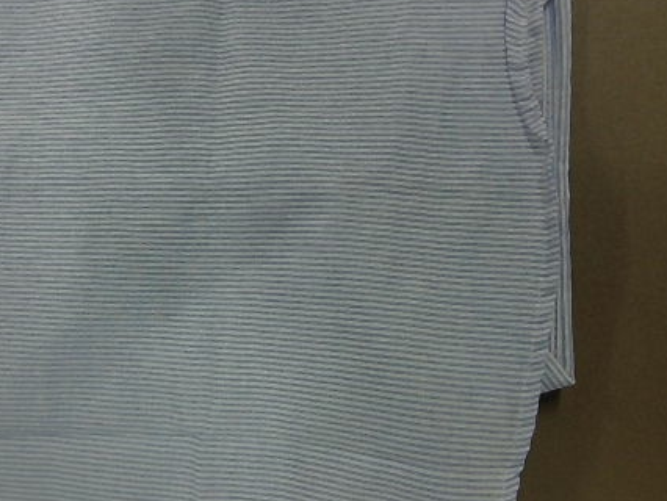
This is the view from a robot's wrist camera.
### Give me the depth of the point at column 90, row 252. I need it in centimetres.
31.9

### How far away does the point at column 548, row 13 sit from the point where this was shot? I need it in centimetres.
30.0

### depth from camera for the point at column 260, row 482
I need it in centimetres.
29.9

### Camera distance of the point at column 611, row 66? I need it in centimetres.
29.7

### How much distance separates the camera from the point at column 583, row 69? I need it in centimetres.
29.8

